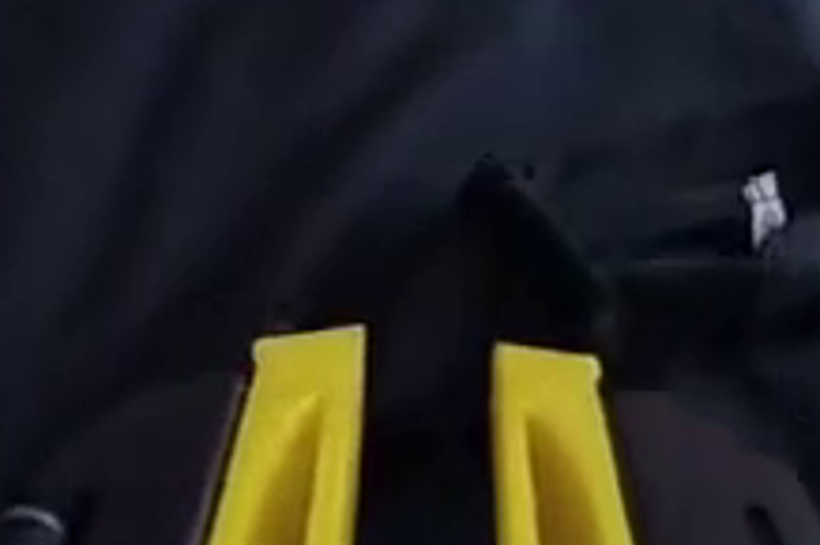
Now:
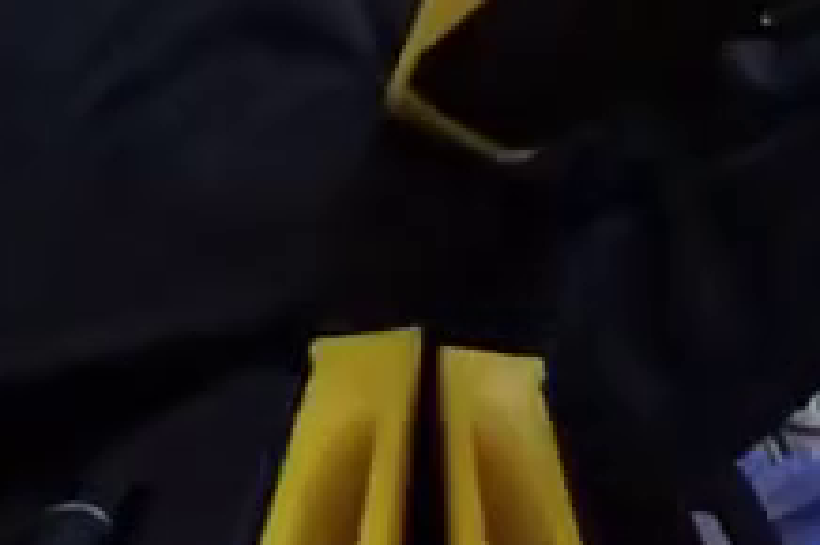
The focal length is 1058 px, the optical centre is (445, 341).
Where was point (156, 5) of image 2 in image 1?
[590, 238]
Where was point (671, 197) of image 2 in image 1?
out of view
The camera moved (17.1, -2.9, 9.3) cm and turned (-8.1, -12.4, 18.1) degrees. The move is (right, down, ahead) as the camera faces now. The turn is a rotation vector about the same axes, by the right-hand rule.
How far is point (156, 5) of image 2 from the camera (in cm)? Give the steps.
Same point in image 1: (590, 238)
Lens distortion: too large to triangulate
Depth ≈ 24.0 cm
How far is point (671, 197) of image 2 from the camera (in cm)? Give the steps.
Same point in image 1: out of view, so can't triangulate
Depth ≈ 23.1 cm
